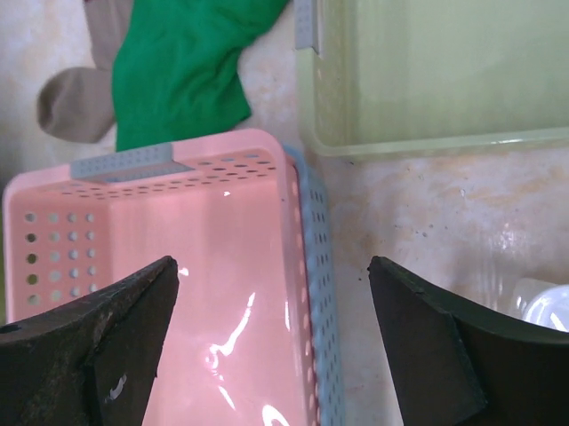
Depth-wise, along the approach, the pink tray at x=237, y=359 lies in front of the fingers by 0.8 cm.
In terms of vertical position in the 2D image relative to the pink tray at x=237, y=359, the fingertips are further up.
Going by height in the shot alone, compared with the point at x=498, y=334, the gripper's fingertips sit higher.
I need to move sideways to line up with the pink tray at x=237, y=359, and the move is 3.3 cm left.
